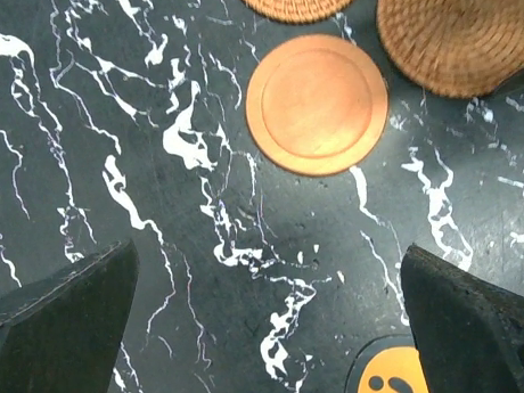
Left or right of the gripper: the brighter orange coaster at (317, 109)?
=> right
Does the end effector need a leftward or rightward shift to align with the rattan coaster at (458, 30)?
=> right
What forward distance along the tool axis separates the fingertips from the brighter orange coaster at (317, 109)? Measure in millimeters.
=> 145 mm
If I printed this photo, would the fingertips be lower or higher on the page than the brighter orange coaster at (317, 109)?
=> lower
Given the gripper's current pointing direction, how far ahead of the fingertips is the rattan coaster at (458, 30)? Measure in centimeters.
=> 18.1 cm
